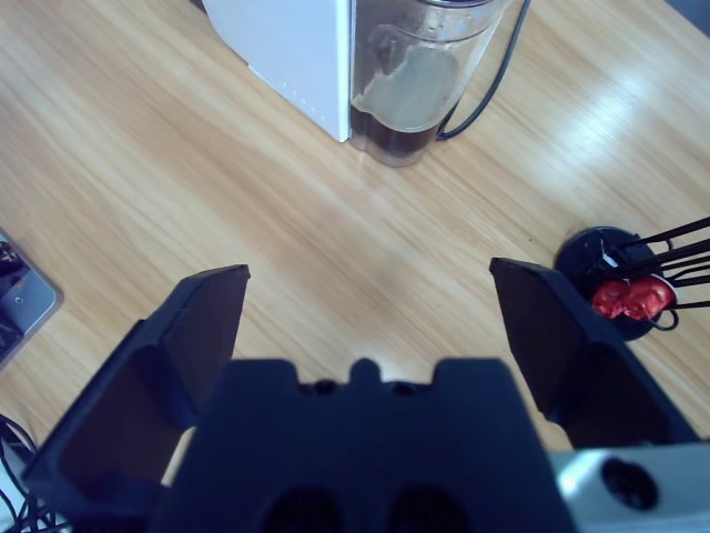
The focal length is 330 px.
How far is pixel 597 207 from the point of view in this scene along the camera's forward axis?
0.327 metres

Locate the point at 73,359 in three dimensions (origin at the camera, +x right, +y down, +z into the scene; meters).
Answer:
(-0.246, 0.065, 0.275)

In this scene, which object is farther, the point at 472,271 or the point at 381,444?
the point at 472,271

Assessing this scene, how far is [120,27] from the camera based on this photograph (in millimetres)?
324

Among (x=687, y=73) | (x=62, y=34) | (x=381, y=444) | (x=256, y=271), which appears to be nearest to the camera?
(x=381, y=444)

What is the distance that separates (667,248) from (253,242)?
0.407m

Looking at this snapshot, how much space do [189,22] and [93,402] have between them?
0.416 meters

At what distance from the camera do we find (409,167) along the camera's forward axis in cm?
32.2

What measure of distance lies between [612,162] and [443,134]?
18.0 cm

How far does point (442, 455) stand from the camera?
42 mm

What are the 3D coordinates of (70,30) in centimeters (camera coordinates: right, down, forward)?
(-30.2, -25.9, 32.1)

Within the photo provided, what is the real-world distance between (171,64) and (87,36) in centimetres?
9.9

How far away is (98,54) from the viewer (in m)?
0.318

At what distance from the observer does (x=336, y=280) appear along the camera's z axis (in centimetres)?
30.1

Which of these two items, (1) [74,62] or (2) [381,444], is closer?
(2) [381,444]

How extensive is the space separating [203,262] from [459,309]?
0.236 metres

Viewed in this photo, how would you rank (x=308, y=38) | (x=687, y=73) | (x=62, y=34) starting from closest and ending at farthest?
1. (x=308, y=38)
2. (x=62, y=34)
3. (x=687, y=73)

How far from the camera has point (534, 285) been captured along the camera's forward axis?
0.095 metres

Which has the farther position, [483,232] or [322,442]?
[483,232]

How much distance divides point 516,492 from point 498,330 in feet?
0.937

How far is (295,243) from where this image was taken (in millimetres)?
303

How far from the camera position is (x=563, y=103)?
1.123ft

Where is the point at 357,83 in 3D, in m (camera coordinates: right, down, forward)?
(-0.005, -0.149, 0.247)
